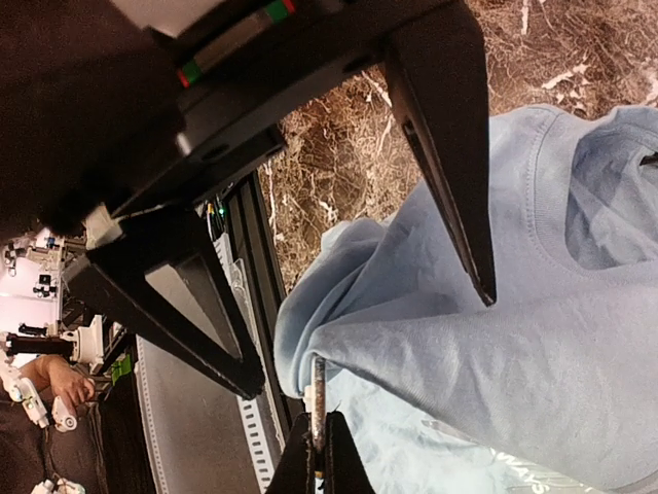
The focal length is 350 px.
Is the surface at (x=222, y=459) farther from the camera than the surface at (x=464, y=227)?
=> yes
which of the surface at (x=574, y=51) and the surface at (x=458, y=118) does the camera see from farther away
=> the surface at (x=574, y=51)
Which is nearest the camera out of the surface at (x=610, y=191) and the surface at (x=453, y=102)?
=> the surface at (x=453, y=102)
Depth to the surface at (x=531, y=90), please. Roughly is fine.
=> 0.21 m
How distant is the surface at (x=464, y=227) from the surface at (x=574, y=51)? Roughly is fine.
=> 0.23 m
